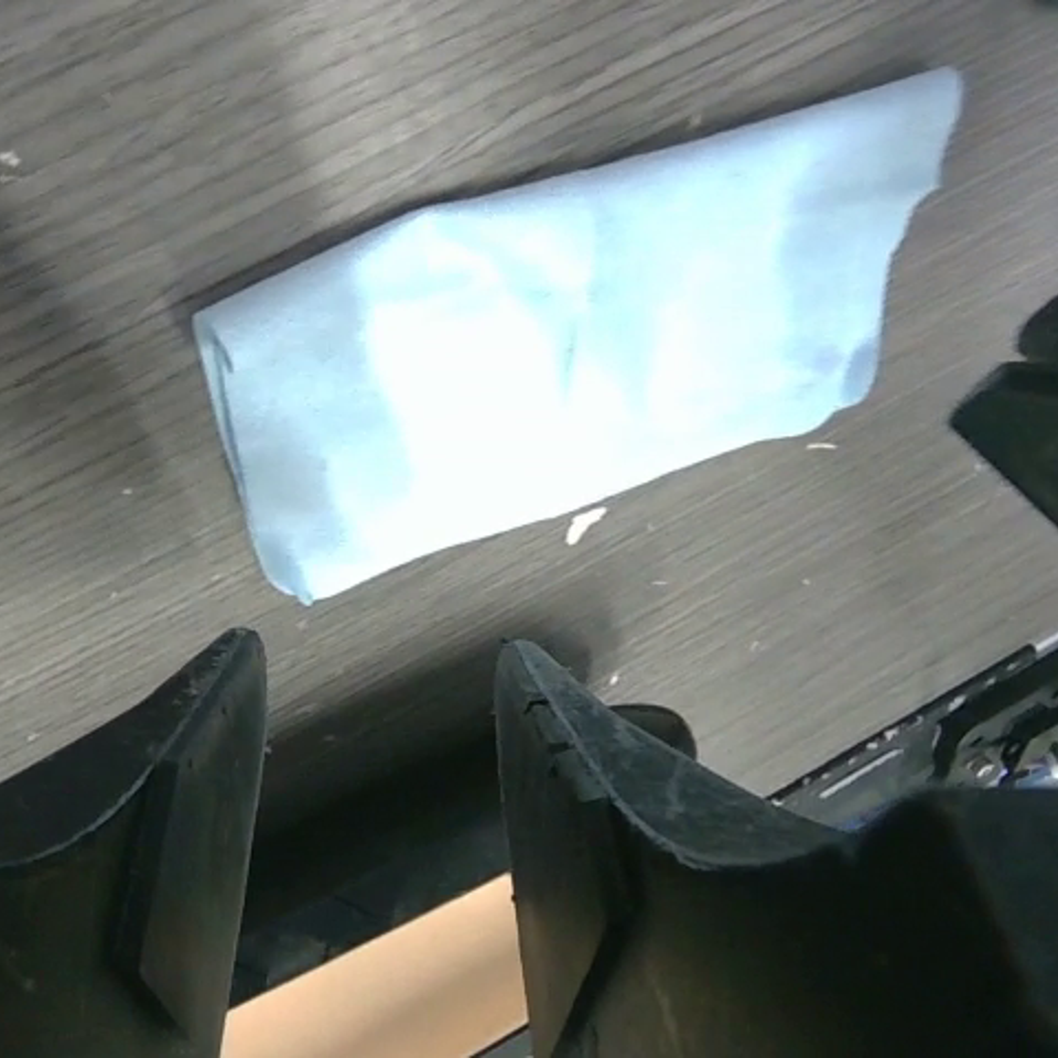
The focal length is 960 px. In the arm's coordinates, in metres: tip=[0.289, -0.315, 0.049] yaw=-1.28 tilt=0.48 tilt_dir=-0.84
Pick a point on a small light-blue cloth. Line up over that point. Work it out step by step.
Small light-blue cloth: pixel (596, 325)
Going straight down, the gripper lands at: (306, 540)
Error right in the image ≈ 0.054 m
Error up in the image ≈ 0.033 m
Image right, in the arm's axes = (cos(yaw), sin(yaw)) = (cos(-1.28), sin(-1.28)) = (0.287, -0.958)
Image up, in the arm's axes = (-sin(yaw), cos(yaw)) = (0.958, 0.287)
Move = error right × image right + error up × image up = 0.054 × (0.287, -0.958) + 0.033 × (0.958, 0.287) = (0.047, -0.042) m
New position = tip + move = (0.289, -0.315) + (0.047, -0.042) = (0.336, -0.357) m
Distance to move = √(0.047² + (-0.042)²) = 0.063 m
Lined up before moving (within 0.02 m)? 0.063 ≥ 0.02, so no
